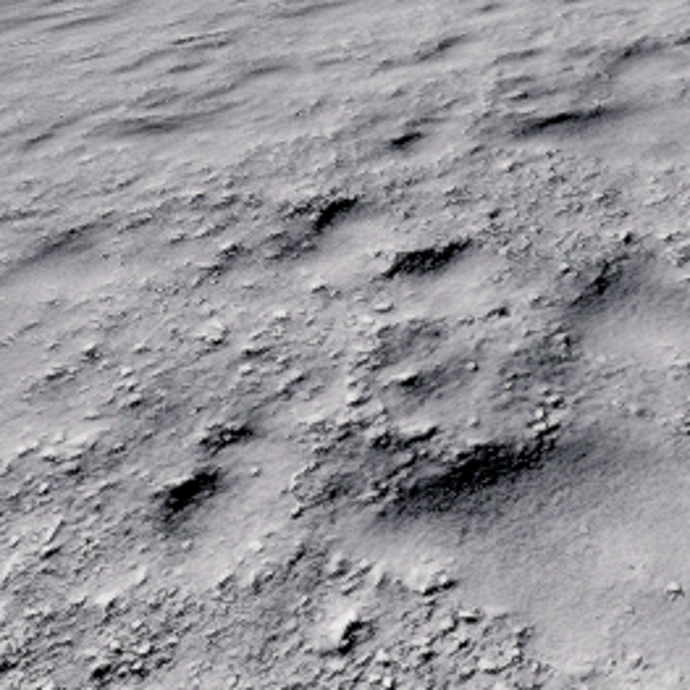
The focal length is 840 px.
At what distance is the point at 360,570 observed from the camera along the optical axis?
3881mm

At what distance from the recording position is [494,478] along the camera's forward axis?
419 cm

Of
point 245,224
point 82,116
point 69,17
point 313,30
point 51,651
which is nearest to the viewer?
point 51,651

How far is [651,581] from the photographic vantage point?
368 cm

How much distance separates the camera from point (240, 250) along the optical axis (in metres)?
6.17

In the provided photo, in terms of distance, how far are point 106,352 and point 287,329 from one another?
1.16 m

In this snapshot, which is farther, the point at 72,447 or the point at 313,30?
the point at 313,30

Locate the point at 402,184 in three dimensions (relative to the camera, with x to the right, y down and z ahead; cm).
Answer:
(46, -131, 666)

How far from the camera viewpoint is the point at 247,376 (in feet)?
16.4

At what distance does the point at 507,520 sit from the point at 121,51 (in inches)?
374

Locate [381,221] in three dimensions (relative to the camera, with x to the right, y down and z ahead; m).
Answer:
(0.27, -0.95, 6.24)

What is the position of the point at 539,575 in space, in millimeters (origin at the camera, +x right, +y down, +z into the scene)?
(782, 896, 3757)

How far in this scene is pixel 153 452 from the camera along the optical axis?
15.1 ft

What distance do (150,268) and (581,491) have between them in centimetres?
345

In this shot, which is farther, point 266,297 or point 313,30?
point 313,30

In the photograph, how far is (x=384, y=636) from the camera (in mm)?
3628

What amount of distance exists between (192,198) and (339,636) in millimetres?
4281

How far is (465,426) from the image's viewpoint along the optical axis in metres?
4.48

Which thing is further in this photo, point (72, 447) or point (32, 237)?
point (32, 237)

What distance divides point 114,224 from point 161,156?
4.41 ft

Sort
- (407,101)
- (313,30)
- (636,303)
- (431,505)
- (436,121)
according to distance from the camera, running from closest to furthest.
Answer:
(431,505)
(636,303)
(436,121)
(407,101)
(313,30)

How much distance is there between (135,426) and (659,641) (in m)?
2.74

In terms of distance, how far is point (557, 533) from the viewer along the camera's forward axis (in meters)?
3.91
